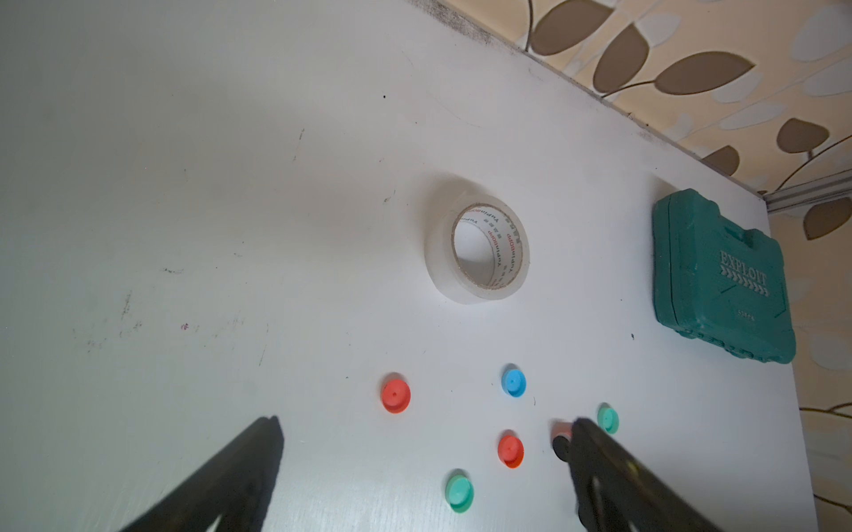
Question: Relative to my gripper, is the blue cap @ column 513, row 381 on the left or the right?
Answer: Confirmed: right.

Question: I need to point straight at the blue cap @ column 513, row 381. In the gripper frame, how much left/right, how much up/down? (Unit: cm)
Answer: It's 9.3cm to the right and 15.7cm down.

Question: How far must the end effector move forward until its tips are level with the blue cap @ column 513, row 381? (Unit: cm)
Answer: Roughly 16.6cm ahead of the tips.

